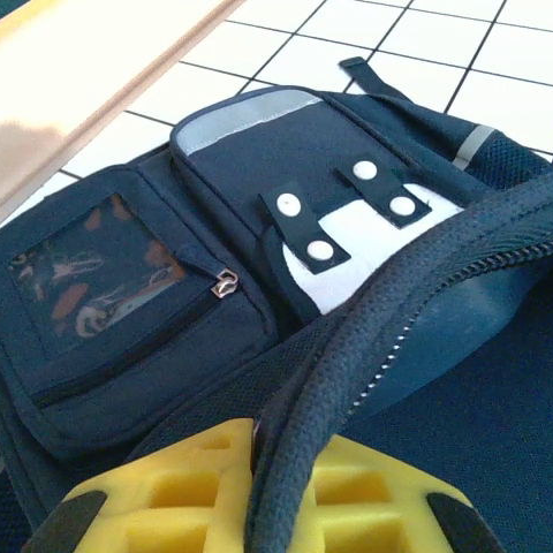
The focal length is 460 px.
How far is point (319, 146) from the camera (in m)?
0.30
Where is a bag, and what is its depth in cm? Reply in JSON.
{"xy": [292, 267], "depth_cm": 23.9}
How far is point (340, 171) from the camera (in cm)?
27.9
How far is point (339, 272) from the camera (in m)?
0.24
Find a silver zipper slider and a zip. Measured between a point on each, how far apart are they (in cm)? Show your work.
Silver zipper slider: pixel (227, 279), depth ≈ 24.1 cm
Zip: pixel (207, 300), depth ≈ 23.9 cm
Difference across the image ≈ 1.5 cm
Depth difference = 24.1 − 23.9 = 0.2 cm
Total distance = √(difference across the image² + depth difference²) = √(1.5² + 0.2²) = 1.5 cm
